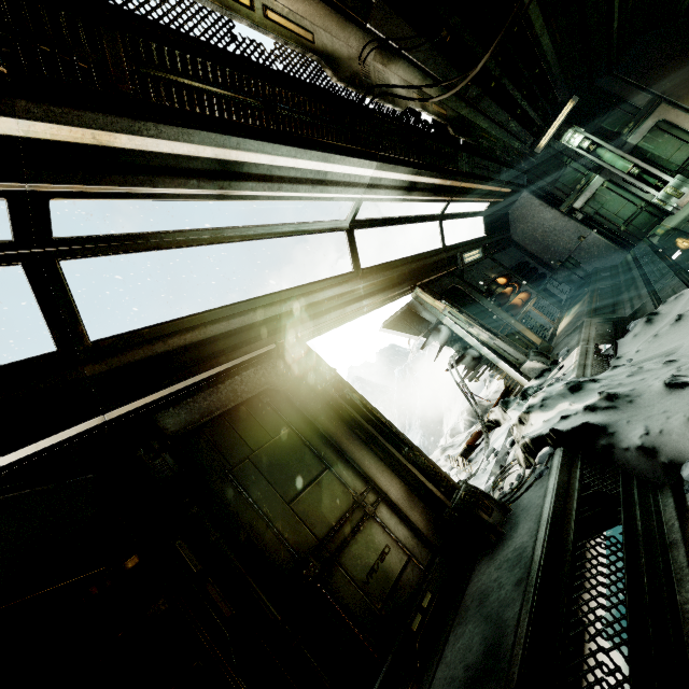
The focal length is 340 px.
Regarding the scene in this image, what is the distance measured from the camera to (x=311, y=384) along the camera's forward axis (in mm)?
3590

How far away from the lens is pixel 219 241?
3309mm

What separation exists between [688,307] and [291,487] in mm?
5228

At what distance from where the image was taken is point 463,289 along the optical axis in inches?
296

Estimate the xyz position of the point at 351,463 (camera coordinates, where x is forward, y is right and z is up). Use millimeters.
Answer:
(3232, 66, -1116)

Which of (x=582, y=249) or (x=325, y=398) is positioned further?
(x=582, y=249)

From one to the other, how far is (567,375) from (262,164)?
466cm

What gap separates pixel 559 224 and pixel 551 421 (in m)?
11.5

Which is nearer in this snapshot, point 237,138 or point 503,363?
point 237,138

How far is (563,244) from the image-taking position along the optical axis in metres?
12.4

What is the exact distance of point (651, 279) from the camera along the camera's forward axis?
675cm

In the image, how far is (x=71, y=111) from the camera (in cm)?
191

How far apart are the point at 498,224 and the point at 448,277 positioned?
5.84 metres

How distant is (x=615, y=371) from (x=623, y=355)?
965 mm

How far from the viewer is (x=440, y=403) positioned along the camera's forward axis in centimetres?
1939

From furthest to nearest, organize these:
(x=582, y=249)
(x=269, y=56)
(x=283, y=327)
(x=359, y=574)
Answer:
(x=582, y=249) → (x=283, y=327) → (x=269, y=56) → (x=359, y=574)

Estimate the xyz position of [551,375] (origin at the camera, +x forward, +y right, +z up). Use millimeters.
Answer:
(5516, 3318, -491)

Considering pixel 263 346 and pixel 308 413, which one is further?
pixel 263 346

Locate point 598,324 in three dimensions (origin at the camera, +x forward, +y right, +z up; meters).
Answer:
(6.29, 4.63, 0.36)

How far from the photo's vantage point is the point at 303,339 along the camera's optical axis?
419cm

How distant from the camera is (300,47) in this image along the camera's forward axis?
3.17 meters

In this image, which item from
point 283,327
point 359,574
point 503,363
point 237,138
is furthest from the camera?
point 503,363

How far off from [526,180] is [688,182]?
4.37 metres
